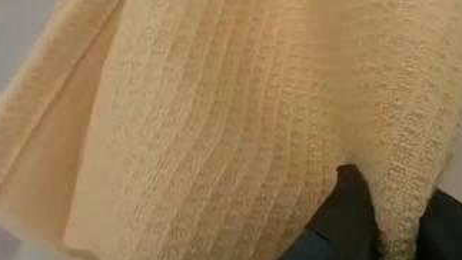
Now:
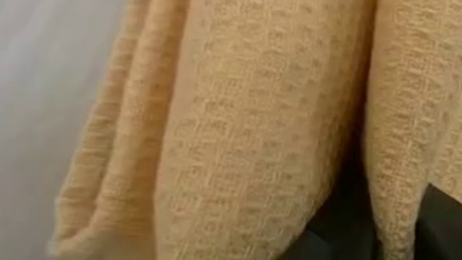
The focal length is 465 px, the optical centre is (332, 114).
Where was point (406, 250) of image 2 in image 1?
on the gripper
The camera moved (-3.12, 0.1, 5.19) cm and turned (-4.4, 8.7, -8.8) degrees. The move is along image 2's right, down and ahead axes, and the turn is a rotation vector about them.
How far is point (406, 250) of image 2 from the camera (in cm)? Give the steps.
In image 1: it moves with the camera, so can't triangulate
Estimated depth ~ 7.8 cm
